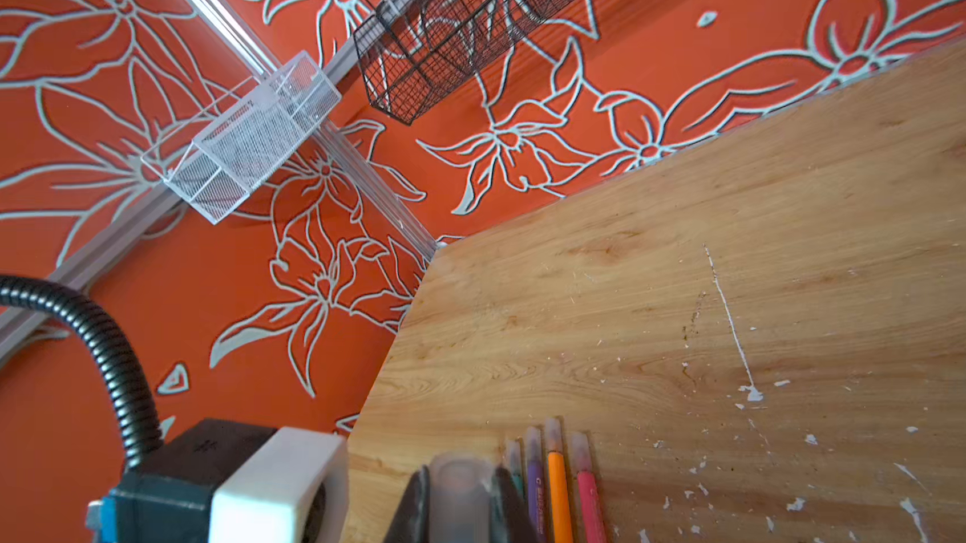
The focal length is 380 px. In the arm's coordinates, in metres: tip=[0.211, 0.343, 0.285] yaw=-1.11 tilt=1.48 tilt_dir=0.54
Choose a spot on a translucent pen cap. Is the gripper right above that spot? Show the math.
Translucent pen cap: pixel (554, 444)
Where the gripper would land: (456, 489)
Gap right in the image ≈ -0.091 m (as if seen from straight overhead; perspective puts the point's pixel right of the landing spot)
Gap up in the image ≈ 0.178 m
Image right, in the arm's axes = (cos(yaw), sin(yaw)) = (cos(-1.11), sin(-1.11)) = (0.445, -0.896)
Image up, in the arm's axes = (-sin(yaw), cos(yaw)) = (0.896, 0.445)
Move = gap right × image right + gap up × image up = -0.091 × (0.445, -0.896) + 0.178 × (0.896, 0.445) = (0.119, 0.161) m
New position = tip + move = (0.211, 0.343) + (0.119, 0.161) = (0.330, 0.504) m
Distance to move = √(0.119² + 0.161²) = 0.200 m
Lined up (within 0.02 m)? 0.200 ≥ 0.02, so no
